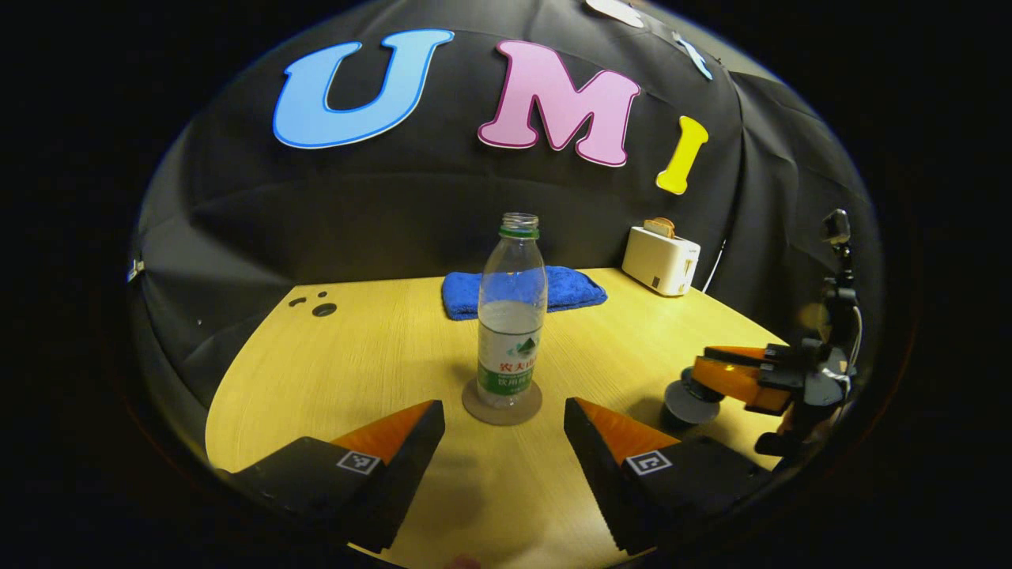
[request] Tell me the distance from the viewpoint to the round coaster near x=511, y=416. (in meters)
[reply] 0.257 meters
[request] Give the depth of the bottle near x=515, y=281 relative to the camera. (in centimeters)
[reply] 20.3 centimeters
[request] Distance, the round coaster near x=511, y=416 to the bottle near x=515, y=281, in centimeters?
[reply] 18.2 centimeters
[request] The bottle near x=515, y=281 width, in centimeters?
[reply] 6.0 centimeters
